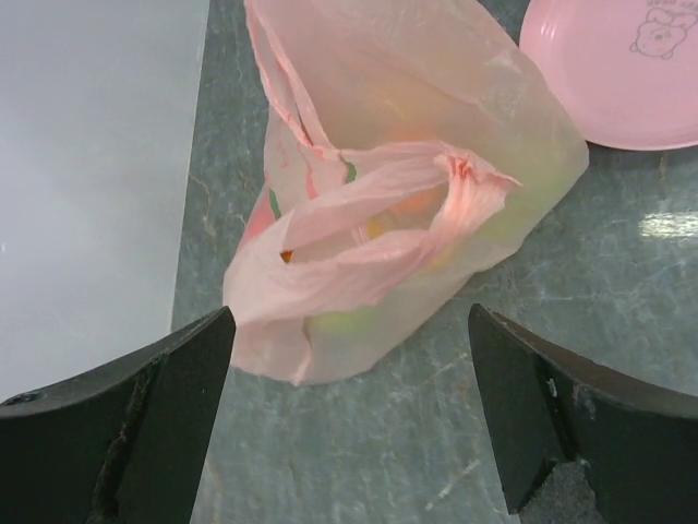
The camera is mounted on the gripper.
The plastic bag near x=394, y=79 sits 17.8 centimetres from the gripper's fingertips.
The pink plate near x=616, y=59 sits 33.1 centimetres from the gripper's fingertips.
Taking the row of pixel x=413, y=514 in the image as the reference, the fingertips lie above it.
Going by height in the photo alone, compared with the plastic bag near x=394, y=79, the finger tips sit lower.
